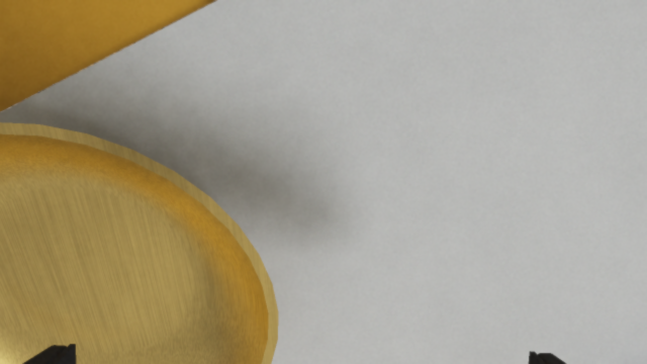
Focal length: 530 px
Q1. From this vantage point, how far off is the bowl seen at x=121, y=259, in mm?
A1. 168 mm.

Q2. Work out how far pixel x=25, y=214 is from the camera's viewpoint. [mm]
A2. 159 mm.

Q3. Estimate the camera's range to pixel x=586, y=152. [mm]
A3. 158 mm.

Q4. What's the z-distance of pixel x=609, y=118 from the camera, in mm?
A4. 153 mm.

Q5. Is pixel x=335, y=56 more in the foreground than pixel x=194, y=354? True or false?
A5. True.

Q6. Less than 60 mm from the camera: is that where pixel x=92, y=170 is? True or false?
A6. False.

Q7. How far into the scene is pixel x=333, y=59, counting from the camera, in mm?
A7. 142 mm.

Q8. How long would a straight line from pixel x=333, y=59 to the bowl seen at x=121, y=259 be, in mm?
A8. 92 mm.

